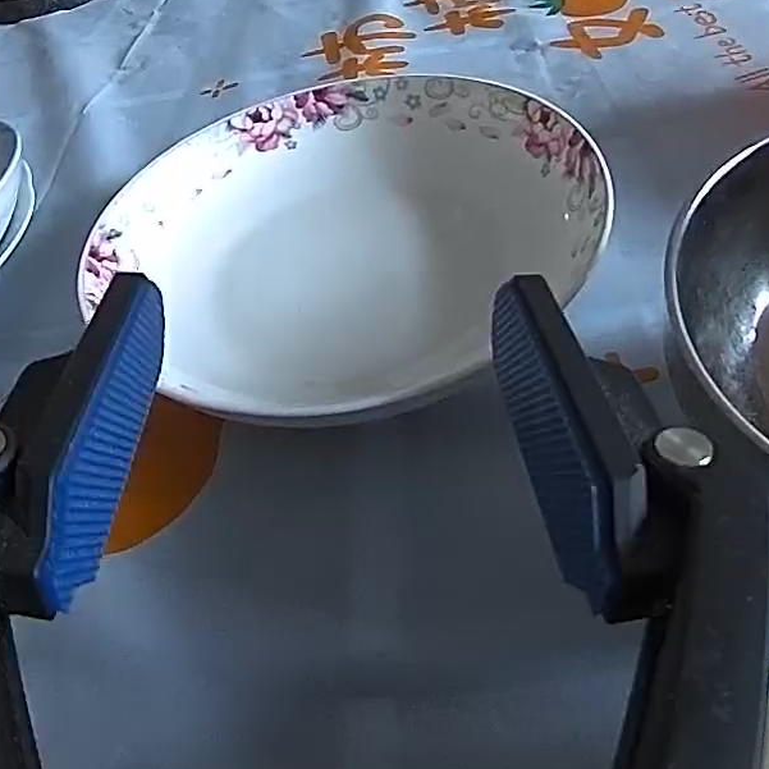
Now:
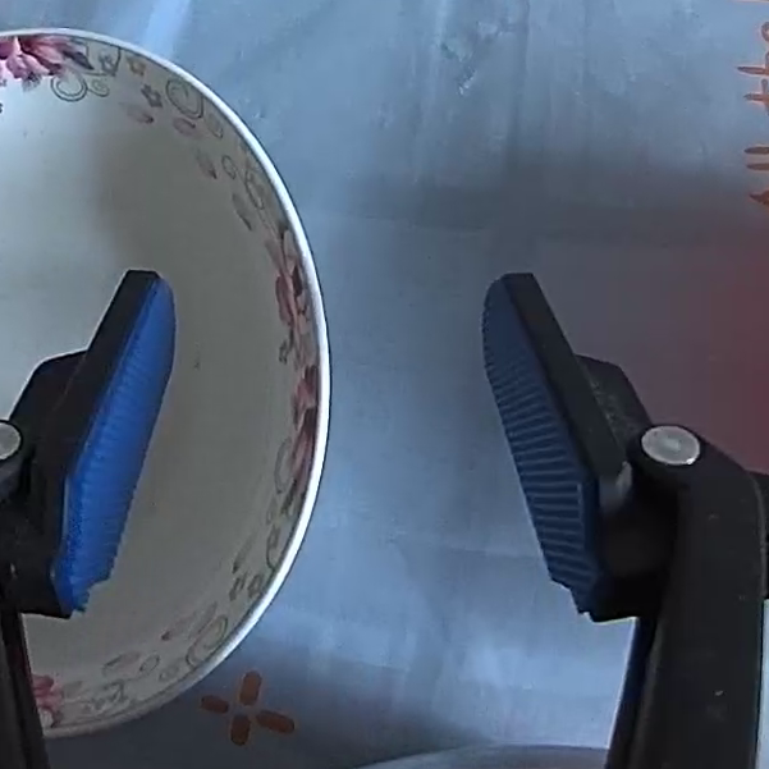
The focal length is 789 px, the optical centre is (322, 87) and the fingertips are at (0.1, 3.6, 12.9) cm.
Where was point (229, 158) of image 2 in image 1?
[476, 104]
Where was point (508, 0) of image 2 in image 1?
[580, 67]
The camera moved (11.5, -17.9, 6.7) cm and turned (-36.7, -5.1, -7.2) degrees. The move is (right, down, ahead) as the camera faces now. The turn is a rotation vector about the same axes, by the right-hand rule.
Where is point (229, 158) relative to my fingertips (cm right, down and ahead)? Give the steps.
In image 1: (476, 104)
Lens distortion: small
Corrected for the turn = (476, 104) rotated by (36.7, 5.1, 7.2) degrees = (629, -448)
Parallax in y = -448 - 158 = -606 px
Pixels from centre = -448 - 87 = -535 px
Depth = (focal length * move down - pixels from centre * move ahead) / parallax = (789 * (-17.9) - (-535) * 6.7) / (-606) = (-14123.1 - (-3584.5)) / (-606) = -10538.6 / (-606) = 17.4 cm
Right of the camera = (x - centre x) * depth / focal length = (229 - 322) * 17.4 / 789 = -2.1 cm
Down from the camera = (y - centre y) * depth / focal length = (158 - 87) * 17.4 / 789 = 1.6 cm
From the fingertips = (right, down, depth) - fingertips = (-2.1, 1.6, 17.4) - (0.1, 3.6, 12.9) = (-2.2, -2.0, 4.5) cm
Would closing now pinch that exact spot? no
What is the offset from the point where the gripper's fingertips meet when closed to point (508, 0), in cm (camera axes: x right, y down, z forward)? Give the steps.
In image 1: (580, 67)
Lens distortion: small
Corrected for the turn = (580, 67) rotated by (36.7, 5.1, 7.2) degrees = (781, -491)
Parallax in y = -491 - 0 = -491 px
Pixels from centre = -491 - 87 = -578 px
Depth = (focal length * move down - pixels from centre * move ahead) / parallax = (789 * (-17.9) - (-578) * 6.7) / (-491) = (-14123.1 - (-3872.6)) / (-491) = -10250.5 / (-491) = 20.9 cm
Right of the camera = (x - centre x) * depth / focal length = (508 - 322) * 20.9 / 789 = 4.9 cm
Down from the camera = (y - centre y) * depth / focal length = (0 - 87) * 20.9 / 789 = -2.3 cm
From the fingertips = (right, down, depth) - fingertips = (4.9, -2.3, 20.9) - (0.1, 3.6, 12.9) = (4.8, -5.9, 8.0) cm
Would closing now pinch that exact spot? no
